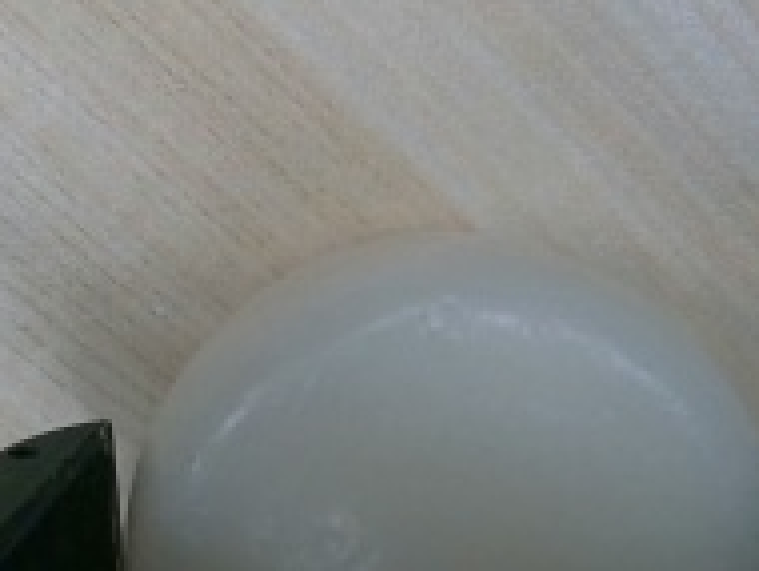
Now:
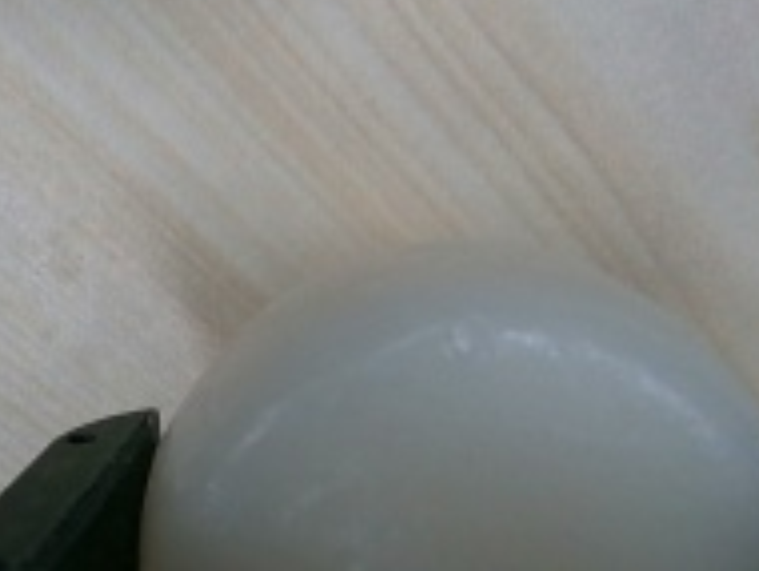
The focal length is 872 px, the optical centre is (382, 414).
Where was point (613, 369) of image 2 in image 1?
moved
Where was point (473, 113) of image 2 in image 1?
out of view
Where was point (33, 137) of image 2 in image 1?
out of view
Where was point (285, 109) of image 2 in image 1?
out of view
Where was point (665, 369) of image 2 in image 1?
moved
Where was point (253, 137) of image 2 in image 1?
out of view
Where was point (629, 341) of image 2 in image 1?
moved
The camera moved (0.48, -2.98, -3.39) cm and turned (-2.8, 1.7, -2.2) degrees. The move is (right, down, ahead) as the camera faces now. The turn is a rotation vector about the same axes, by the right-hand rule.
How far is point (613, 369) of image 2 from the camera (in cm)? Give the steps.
Same point in image 1: it moved, so can't triangulate
Depth: about 7.4 cm
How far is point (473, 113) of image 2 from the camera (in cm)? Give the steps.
Same point in image 1: out of view, so can't triangulate
Depth: about 12.2 cm
